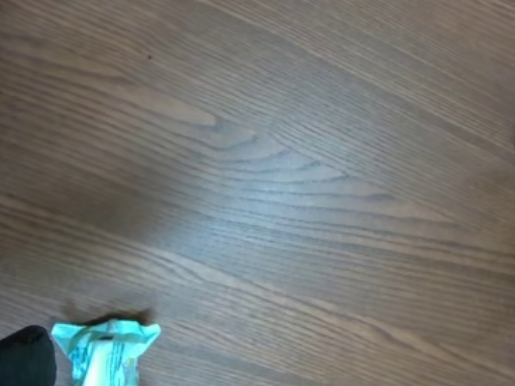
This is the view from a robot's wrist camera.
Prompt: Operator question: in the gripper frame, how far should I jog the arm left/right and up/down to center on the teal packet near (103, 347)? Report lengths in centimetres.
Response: Left: 13.8 cm; down: 18.1 cm.

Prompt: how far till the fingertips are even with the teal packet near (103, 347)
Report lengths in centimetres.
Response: 18.2 cm.

